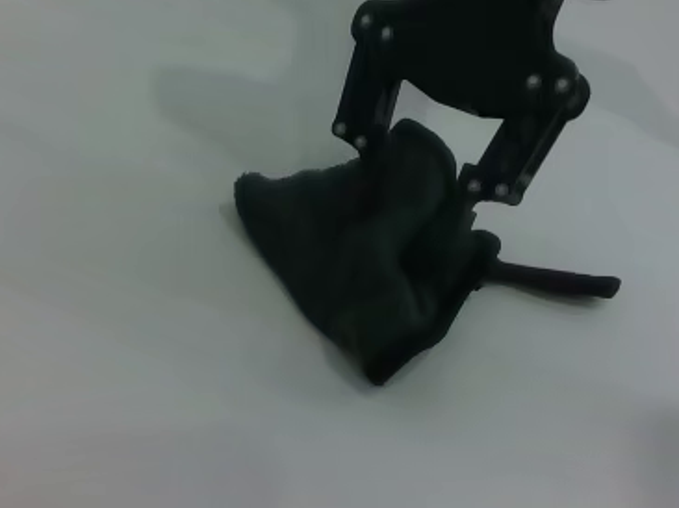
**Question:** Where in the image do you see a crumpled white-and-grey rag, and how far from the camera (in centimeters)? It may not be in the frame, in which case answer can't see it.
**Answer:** can't see it

**Question:** What's the straight distance from pixel <429, 50> over to pixel <670, 175>? Roughly is fine. Tell me briefly.
**Answer:** About 22cm apart.

**Question:** which is deeper the rag @ <353, 256> or pixel <386, 497>
Answer in a sentence. It may not be in the frame, in which case answer can't see it.
**Answer:** The rag @ <353, 256> is more distant.

